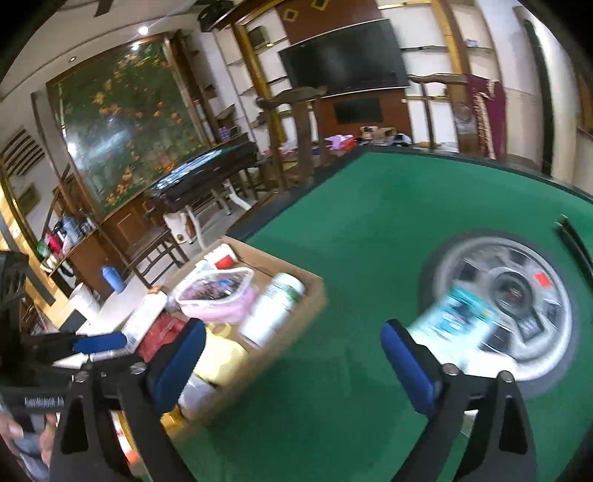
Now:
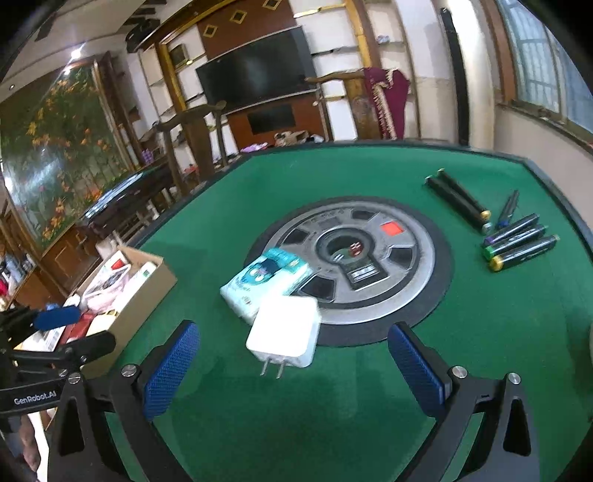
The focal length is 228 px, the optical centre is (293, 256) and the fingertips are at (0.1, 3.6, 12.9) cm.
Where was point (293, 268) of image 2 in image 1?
[487, 319]
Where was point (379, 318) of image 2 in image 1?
[542, 376]
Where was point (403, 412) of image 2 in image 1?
out of view
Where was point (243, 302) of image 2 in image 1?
[445, 354]
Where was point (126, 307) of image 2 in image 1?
[271, 344]
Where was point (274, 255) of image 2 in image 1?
[465, 298]
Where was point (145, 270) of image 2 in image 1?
[287, 287]
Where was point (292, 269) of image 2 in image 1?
[486, 319]
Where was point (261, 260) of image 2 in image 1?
[453, 302]
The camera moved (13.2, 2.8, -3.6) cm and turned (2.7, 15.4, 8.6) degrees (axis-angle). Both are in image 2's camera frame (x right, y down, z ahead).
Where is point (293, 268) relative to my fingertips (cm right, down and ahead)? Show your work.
In image 1: (487, 319)
Lens distortion: too large to triangulate
Depth: about 20.9 cm
Right of the camera = (x - centre x) * depth / focal length = (293 - 293) * 20.9 / 228 = 0.0 cm
Down from the camera = (y - centre y) * depth / focal length = (268 - 256) * 20.9 / 228 = 1.1 cm
From the fingertips = (right, down, depth) - fingertips = (0.0, 1.1, 20.9) - (0.1, 3.6, 12.9) = (-0.1, -2.5, 8.0) cm
Between the fingers? no
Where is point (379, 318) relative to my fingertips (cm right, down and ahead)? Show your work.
In image 1: (542, 376)
Lens distortion: too large to triangulate
Depth: about 17.0 cm
Right of the camera: about 6.9 cm
Down from the camera: about 5.0 cm
From the fingertips = (right, down, depth) - fingertips = (6.9, 5.0, 17.0) - (0.1, 3.6, 12.9) = (6.8, 1.4, 4.1) cm
Between the fingers? no
